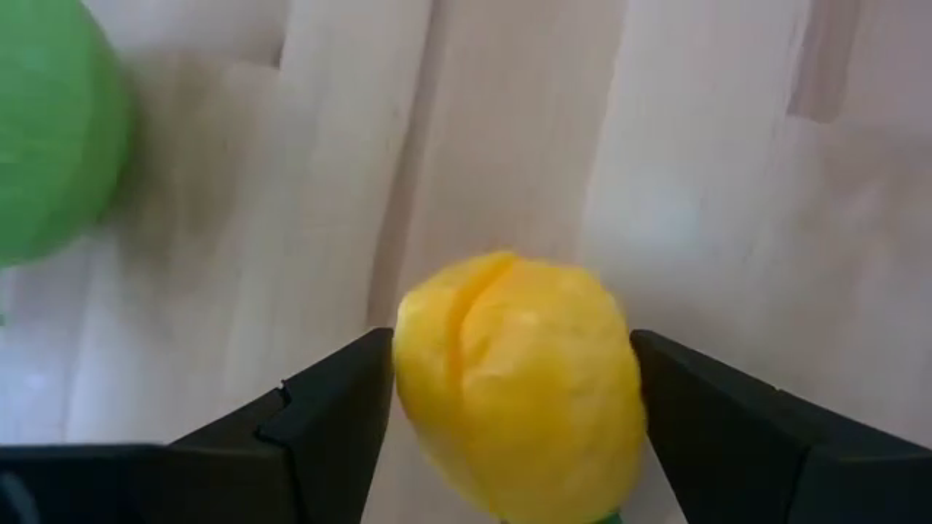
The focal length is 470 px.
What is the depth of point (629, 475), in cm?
9.5
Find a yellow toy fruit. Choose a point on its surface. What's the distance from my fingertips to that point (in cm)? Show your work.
Where the fingertips would meet: at (513, 348), depth ≈ 11.0 cm
Yellow toy fruit: at (519, 386), depth ≈ 8.5 cm
Forward = object depth - fingertip depth = 8.5 - 11.0 = -2.5 cm
Right of the fingertips ≈ -0.1 cm
Down from the fingertips ≈ 0.3 cm
Straight-line distance = sqrt(forward^2 + right^2 + down^2) = sqrt((-2.5)^2 + (-0.1)^2 + 0.3^2) = 2.5 cm
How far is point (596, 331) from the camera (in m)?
0.09
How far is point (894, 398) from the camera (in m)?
0.12
